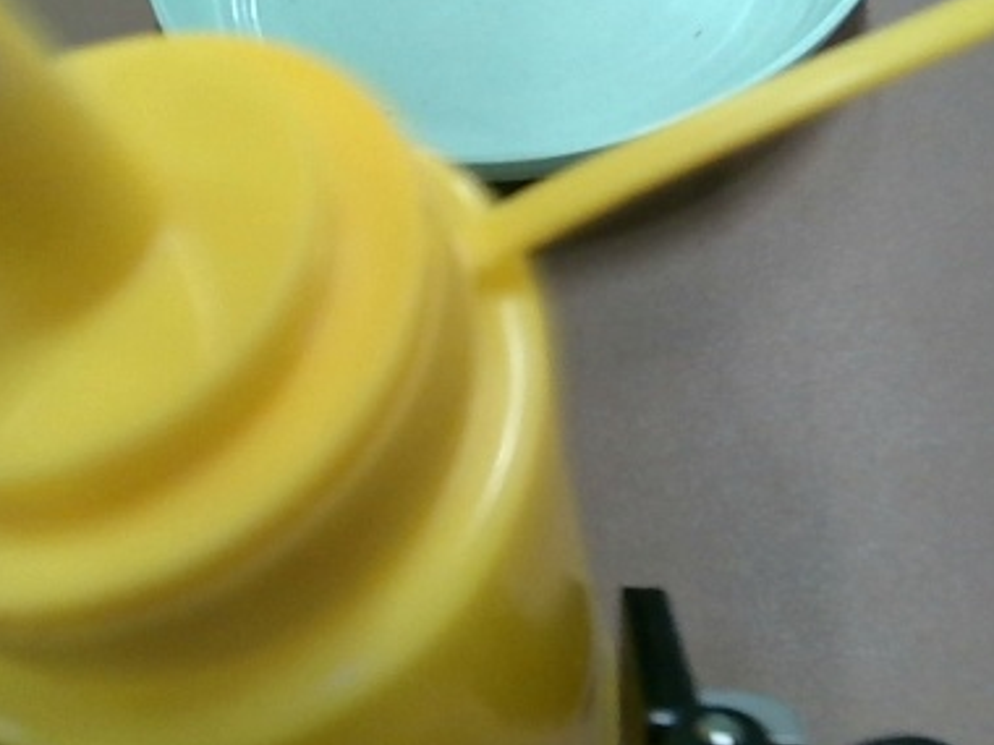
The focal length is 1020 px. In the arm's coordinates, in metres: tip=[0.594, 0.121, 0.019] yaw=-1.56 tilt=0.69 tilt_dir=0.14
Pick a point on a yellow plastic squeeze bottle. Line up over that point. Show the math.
Yellow plastic squeeze bottle: at (166, 435)
Going straight down, the gripper lands at: (463, 639)
Error right in the image ≈ 0.007 m, ignoring height (the point only appears left of the landing spot because of the viewpoint)
Error up in the image ≈ -0.017 m, ignoring height (the point only appears above the landing spot because of the viewpoint)
Image right, in the arm's axes = (cos(yaw), sin(yaw)) = (cos(-1.56), sin(-1.56)) = (0.011, -1.000)
Image up, in the arm's axes = (-sin(yaw), cos(yaw)) = (1.000, 0.011)
Move = error right × image right + error up × image up = 0.007 × (0.011, -1.000) + (-0.017) × (1.000, 0.011) = (-0.017, -0.007) m
New position = tip + move = (0.594, 0.121) + (-0.017, -0.007) = (0.577, 0.114) m
Distance to move = √((-0.017)² + (-0.007)²) = 0.018 m
Already lined up (within 0.02 m)? 0.018 < 0.02, so yes
